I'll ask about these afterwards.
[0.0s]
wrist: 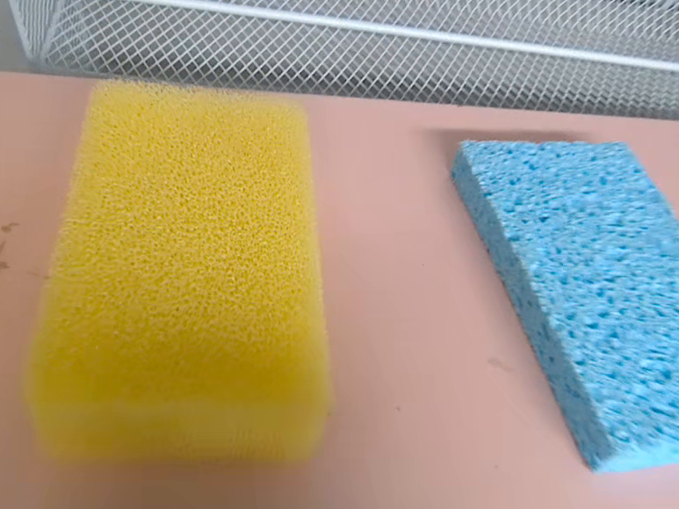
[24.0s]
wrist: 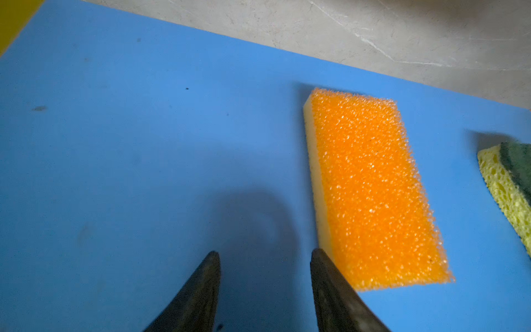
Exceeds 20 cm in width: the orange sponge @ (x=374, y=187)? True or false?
false

